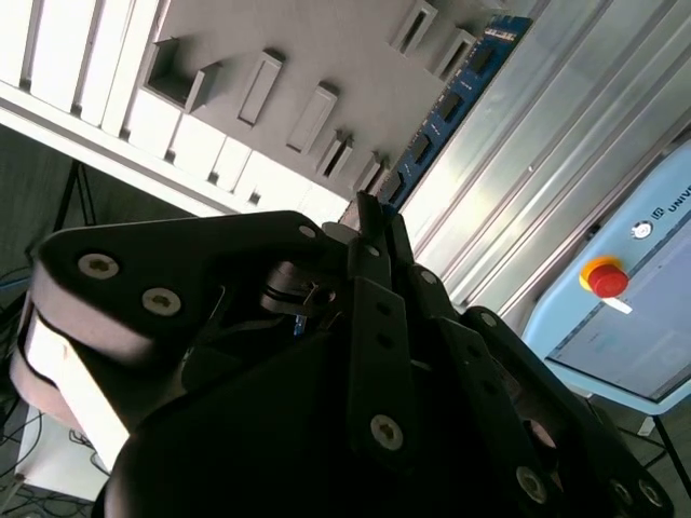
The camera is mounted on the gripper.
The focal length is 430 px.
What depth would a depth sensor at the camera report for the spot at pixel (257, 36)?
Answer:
The depth of the spot at pixel (257, 36) is 0.308 meters.
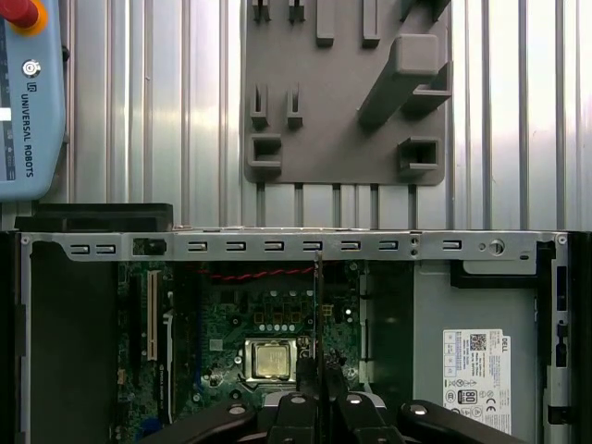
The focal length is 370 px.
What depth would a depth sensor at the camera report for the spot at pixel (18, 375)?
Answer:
The depth of the spot at pixel (18, 375) is 0.215 meters.
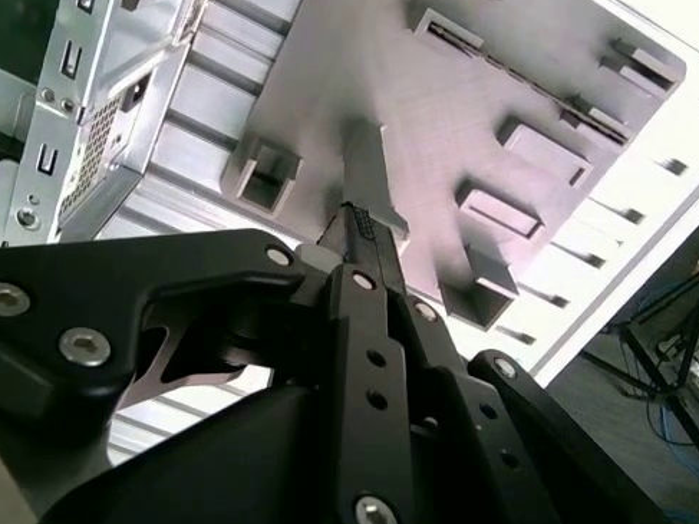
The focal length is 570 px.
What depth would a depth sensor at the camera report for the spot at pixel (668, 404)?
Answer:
The depth of the spot at pixel (668, 404) is 1.119 meters.
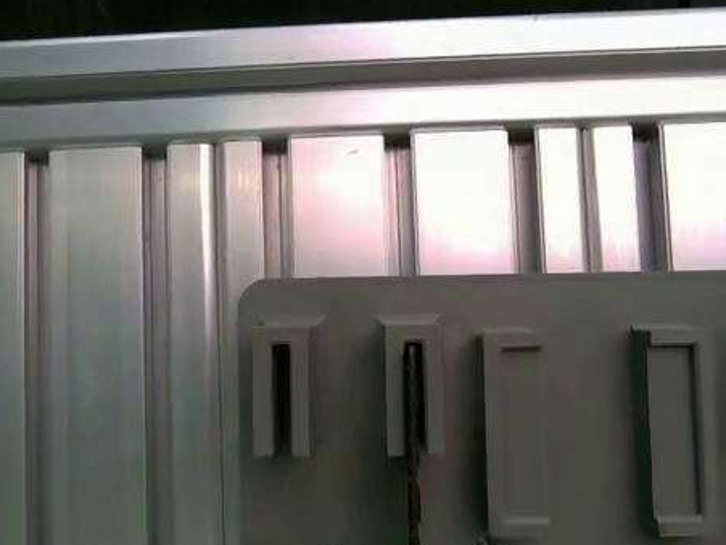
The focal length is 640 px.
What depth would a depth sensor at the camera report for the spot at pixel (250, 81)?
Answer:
The depth of the spot at pixel (250, 81) is 0.200 meters.
